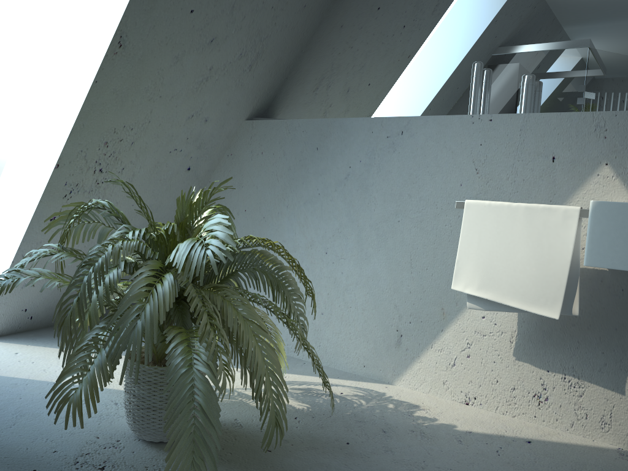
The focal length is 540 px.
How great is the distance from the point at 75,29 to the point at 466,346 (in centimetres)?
209

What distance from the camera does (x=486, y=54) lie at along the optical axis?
2343 millimetres

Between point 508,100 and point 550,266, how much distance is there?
0.78m

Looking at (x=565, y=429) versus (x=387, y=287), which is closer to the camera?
(x=565, y=429)

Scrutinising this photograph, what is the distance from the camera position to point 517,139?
7.12 feet

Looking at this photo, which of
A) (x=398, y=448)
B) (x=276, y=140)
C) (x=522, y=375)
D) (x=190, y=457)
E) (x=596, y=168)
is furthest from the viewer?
(x=276, y=140)

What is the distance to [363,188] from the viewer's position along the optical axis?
8.42 ft

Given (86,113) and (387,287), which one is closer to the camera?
(86,113)

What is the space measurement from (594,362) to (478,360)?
44 centimetres

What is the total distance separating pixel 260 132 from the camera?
2.91 meters

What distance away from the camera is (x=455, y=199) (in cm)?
232

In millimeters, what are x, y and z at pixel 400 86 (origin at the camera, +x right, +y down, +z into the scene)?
(410, -706, 2572)

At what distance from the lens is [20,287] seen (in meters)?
2.73

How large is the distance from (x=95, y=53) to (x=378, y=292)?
1575 millimetres

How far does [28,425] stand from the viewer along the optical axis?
1.88 meters

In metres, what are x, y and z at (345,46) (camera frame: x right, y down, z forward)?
(0.16, -0.95, 2.73)

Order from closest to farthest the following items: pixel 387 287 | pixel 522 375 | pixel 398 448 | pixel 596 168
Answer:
pixel 398 448
pixel 596 168
pixel 522 375
pixel 387 287

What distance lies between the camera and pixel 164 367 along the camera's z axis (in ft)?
5.75

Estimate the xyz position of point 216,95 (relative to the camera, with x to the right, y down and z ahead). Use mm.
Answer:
(-483, -689, 2687)

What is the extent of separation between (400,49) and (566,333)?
146 cm

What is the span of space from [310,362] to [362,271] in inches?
22.2

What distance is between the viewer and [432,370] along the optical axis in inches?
94.6

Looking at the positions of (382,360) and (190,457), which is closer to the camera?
(190,457)
